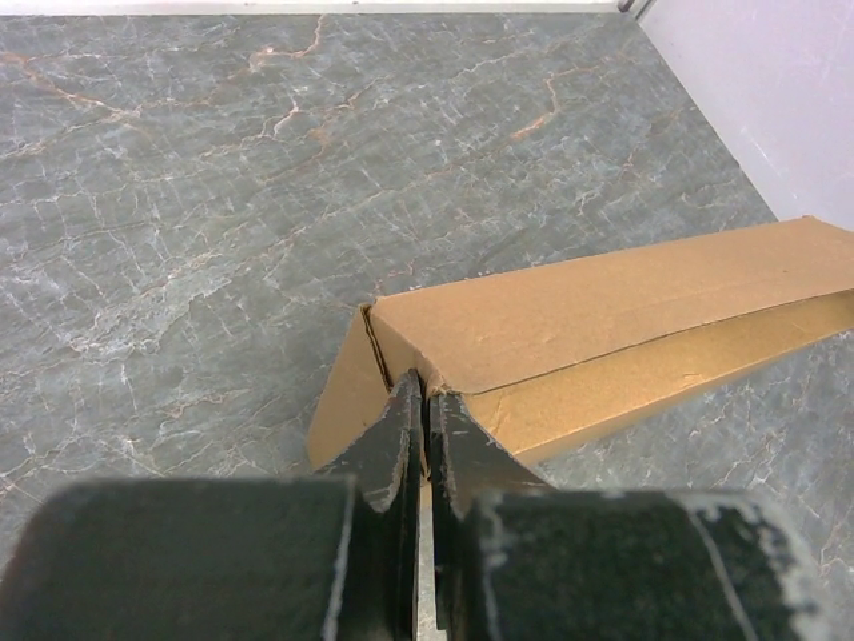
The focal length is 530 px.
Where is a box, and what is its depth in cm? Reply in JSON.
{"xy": [558, 353], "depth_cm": 16.4}
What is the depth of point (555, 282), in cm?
19.7
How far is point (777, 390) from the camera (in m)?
0.47
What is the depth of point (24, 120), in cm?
34.5
